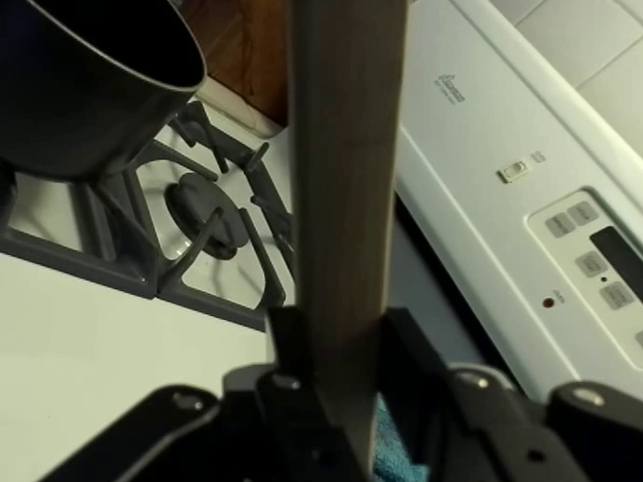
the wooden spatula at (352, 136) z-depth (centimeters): 13.3
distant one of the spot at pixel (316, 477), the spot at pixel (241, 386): spot at pixel (241, 386)
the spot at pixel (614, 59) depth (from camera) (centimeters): 70.6
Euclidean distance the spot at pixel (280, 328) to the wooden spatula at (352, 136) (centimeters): 4.7
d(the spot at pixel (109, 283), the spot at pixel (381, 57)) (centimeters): 30.2
